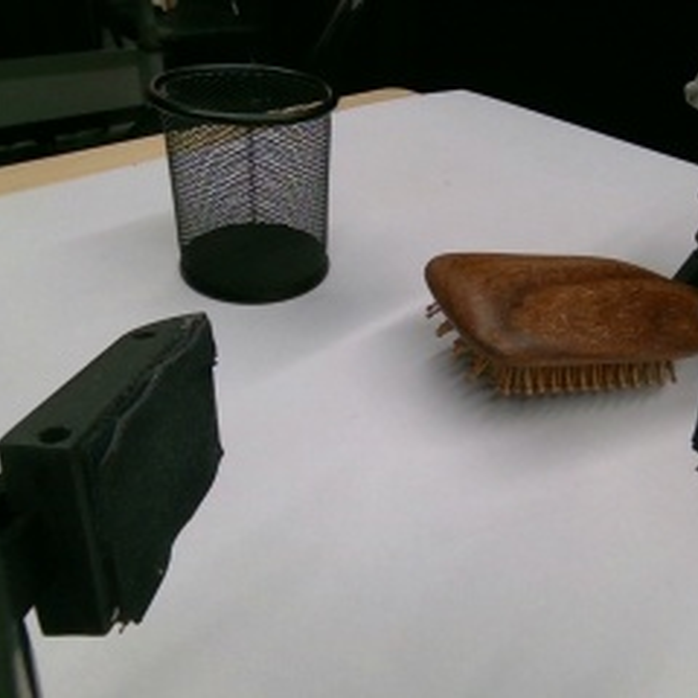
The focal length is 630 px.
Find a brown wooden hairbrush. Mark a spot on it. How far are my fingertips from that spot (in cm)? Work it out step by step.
Where the fingertips would meet: pixel (475, 360), depth ≈ 11.2 cm
Brown wooden hairbrush: pixel (571, 324), depth ≈ 27.7 cm
Ahead = object depth − fingertip depth = 27.7 − 11.2 = 16.5 cm
Right of the fingertips ≈ 5.7 cm
Down from the fingertips ≈ -1.3 cm
Distance = √(ahead² + right² + down²) = √(16.5² + 5.7² + (-1.3)²) = 17.5 cm
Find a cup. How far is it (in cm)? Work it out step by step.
Position in the image: (245, 266)
Edge pixels: (242, 65), (242, 301)
Apparent span = 301 − 65 = 236 px
Physical span ≈ 12.6 cm
Distance = focal length × physical span / apparent span = 630 × 12.6 / 236 = 33.6 cm
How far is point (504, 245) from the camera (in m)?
0.416
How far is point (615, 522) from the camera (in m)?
0.243
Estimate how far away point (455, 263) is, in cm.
29.7
